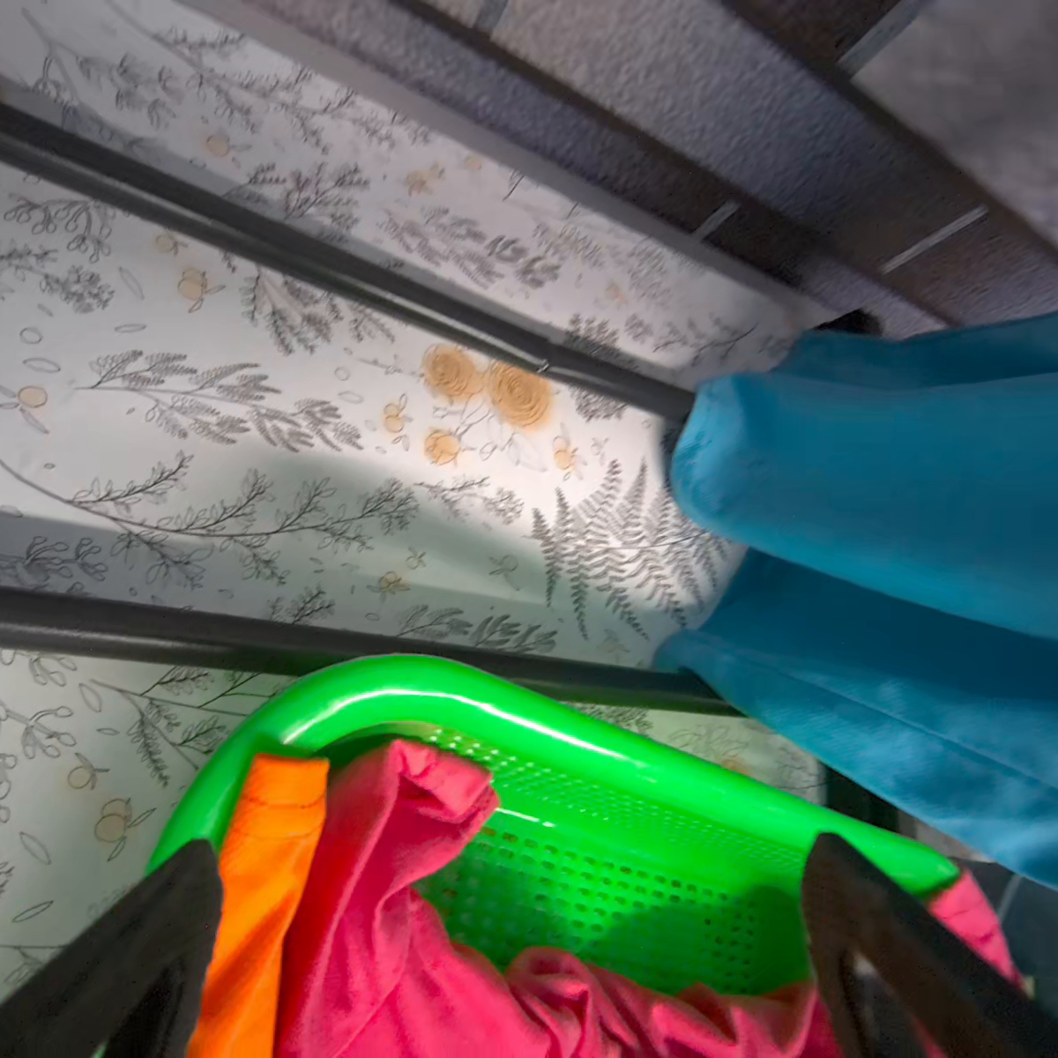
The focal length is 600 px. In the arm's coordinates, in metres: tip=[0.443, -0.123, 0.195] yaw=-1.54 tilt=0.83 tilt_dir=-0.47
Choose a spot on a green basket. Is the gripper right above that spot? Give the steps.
Green basket: pixel (633, 861)
Where the gripper would land: (306, 750)
Error right in the picture ≈ 0.165 m
Error up in the picture ≈ -0.059 m
Picture right, in the arm's axes = (cos(yaw), sin(yaw)) = (cos(-1.54), sin(-1.54)) = (0.031, -1.000)
Picture up, in the arm's axes = (-sin(yaw), cos(yaw)) = (1.000, 0.031)
Move = error right × picture right + error up × picture up = 0.165 × (0.031, -1.000) + (-0.059) × (1.000, 0.031) = (-0.054, -0.167) m
New position = tip + move = (0.443, -0.123) + (-0.054, -0.167) = (0.389, -0.290) m
Length of the move = √((-0.054)² + (-0.167)²) = 0.176 m
Lined up (within 0.02 m)? 0.176 ≥ 0.02, so no
